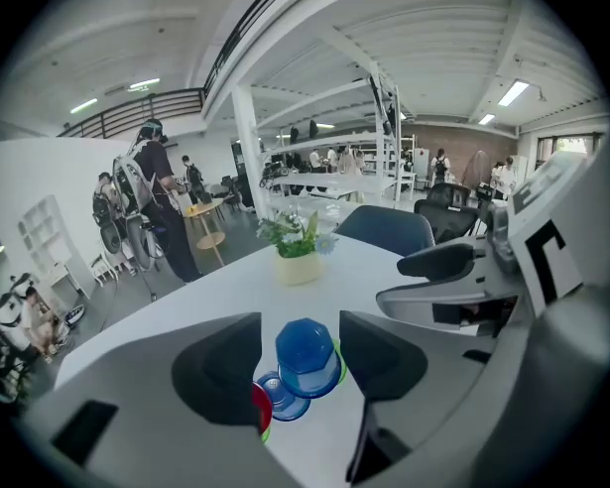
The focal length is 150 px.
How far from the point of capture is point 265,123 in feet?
5.506

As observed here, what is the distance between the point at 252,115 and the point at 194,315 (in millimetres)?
2850

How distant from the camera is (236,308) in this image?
12.59 inches

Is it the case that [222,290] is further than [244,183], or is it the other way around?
[244,183]

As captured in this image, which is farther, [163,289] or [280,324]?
[163,289]

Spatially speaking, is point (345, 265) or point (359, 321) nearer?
point (359, 321)

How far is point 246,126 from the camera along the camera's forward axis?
1.920 meters

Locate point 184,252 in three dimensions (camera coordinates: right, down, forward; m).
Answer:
(-1.060, 0.085, 1.114)

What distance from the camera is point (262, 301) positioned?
337 millimetres

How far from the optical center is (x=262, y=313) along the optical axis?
12.10 inches

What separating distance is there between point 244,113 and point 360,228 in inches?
104.39

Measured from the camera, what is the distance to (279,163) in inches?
89.43

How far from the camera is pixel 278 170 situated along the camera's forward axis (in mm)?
2241

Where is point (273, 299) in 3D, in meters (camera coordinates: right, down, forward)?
(-0.074, 0.131, 0.342)

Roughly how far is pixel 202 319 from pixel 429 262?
441 millimetres

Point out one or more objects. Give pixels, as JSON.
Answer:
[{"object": "blue cup", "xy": [306, 357]}, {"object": "red cup", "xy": [263, 407]}]

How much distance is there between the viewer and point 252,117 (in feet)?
6.275

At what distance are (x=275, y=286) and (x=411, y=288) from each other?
0.321 m
